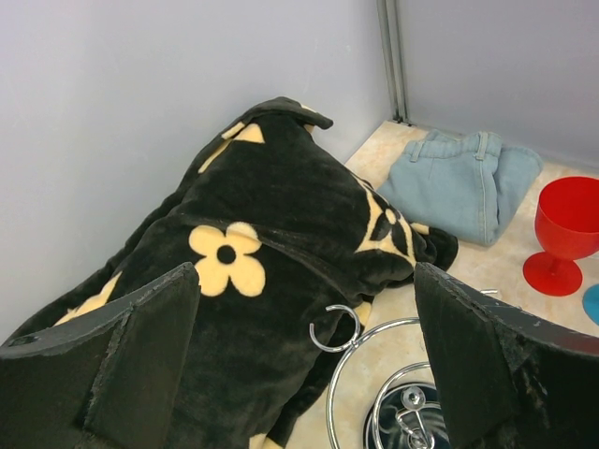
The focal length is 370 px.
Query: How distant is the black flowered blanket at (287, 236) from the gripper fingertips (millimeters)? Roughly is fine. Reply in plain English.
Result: The black flowered blanket is 303 mm away.
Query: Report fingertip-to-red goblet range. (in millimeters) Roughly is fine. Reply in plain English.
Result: Close to 430 mm.
